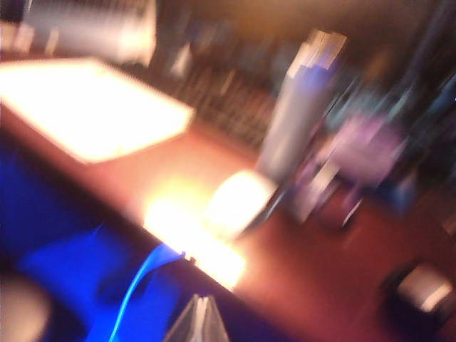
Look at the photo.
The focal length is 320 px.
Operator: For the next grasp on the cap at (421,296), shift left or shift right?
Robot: It's right for the cap at (421,296).
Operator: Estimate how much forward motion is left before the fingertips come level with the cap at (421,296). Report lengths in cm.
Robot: Around 16.3 centimeters forward.
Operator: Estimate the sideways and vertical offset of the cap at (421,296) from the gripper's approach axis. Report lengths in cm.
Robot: Go 19.6 centimeters right and 18.9 centimeters down.
